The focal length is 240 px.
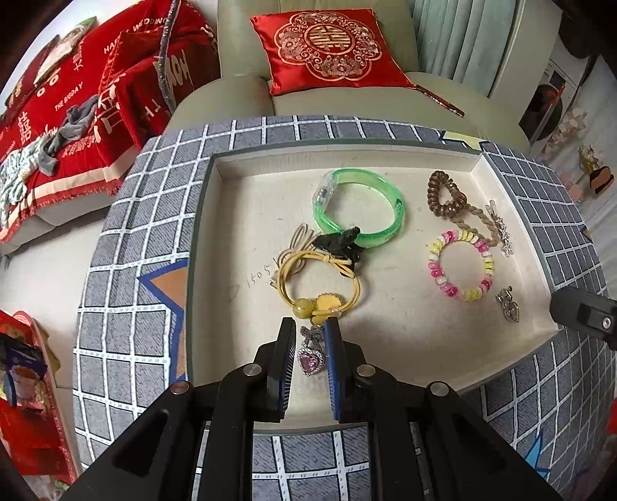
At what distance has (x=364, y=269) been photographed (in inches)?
6.68

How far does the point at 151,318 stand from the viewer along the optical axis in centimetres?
15.5

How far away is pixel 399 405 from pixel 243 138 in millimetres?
291

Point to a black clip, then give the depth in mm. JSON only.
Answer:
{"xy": [339, 240], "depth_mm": 153}

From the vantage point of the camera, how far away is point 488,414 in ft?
0.394

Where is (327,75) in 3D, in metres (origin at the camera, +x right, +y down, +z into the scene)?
(0.044, -0.497, 0.484)

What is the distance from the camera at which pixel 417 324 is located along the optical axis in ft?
0.499

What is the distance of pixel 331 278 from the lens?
0.547ft

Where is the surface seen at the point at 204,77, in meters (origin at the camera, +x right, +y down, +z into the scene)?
(-0.476, -0.833, 0.740)

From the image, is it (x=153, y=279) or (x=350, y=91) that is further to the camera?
(x=350, y=91)

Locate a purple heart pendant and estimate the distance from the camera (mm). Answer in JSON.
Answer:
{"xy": [310, 358], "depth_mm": 137}

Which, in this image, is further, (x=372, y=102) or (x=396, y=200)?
(x=372, y=102)

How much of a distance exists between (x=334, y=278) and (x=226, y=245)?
87mm

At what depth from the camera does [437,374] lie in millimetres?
136

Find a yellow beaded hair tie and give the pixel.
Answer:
[316,304]

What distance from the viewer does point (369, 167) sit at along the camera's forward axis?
0.712 ft

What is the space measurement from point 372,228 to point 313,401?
136 mm

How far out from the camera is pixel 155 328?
15.2 centimetres

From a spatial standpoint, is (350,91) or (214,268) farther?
(350,91)

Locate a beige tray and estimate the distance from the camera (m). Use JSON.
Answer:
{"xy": [405, 328], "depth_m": 0.151}

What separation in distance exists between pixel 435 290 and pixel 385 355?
2.50 inches
